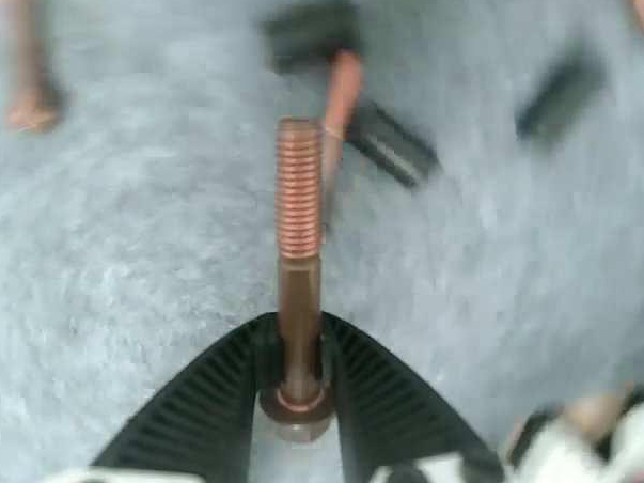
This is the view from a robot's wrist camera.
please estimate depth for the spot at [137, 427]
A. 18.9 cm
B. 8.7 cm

B.

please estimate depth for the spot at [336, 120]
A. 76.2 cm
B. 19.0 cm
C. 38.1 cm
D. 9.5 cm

B.

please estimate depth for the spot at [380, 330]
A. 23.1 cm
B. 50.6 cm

A.

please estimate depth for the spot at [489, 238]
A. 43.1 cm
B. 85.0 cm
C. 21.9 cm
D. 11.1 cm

C.

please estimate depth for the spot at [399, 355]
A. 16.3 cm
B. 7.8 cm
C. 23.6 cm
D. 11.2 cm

C.

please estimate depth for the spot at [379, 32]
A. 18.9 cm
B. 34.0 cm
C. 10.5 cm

A.

